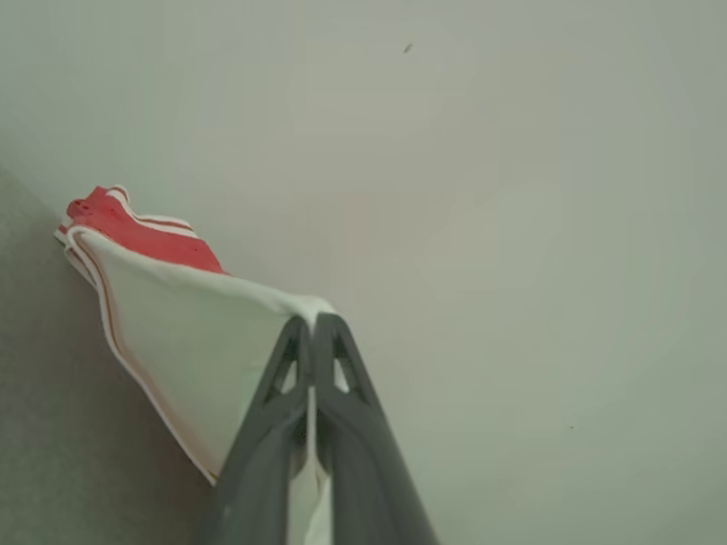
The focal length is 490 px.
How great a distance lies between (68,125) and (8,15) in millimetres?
83

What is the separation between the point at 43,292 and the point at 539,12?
401 mm

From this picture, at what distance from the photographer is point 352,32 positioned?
38.5 cm

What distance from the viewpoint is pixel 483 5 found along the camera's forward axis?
0.39 meters

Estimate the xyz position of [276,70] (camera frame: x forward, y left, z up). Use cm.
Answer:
(38.7, 6.8, 15.6)

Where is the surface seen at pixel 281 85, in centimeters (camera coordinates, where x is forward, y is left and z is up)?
(39.1, 6.5, 14.7)

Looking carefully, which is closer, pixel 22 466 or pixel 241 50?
pixel 22 466

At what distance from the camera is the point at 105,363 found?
0.25 m

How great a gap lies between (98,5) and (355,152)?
0.725 ft

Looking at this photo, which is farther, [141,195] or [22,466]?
[141,195]

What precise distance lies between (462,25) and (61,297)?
0.35 meters

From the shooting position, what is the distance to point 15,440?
0.17 m

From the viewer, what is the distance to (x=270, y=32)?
0.38 m

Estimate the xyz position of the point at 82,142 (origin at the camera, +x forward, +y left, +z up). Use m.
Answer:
(0.375, 0.225, 0.105)

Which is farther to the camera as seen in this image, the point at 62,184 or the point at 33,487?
the point at 62,184

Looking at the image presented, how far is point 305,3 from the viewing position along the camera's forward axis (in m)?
0.37

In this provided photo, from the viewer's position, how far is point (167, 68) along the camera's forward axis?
371mm

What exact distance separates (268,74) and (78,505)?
32.9 centimetres

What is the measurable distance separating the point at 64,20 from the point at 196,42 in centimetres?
9.7

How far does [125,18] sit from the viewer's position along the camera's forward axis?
0.35 meters

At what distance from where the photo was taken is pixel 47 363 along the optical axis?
0.21 meters
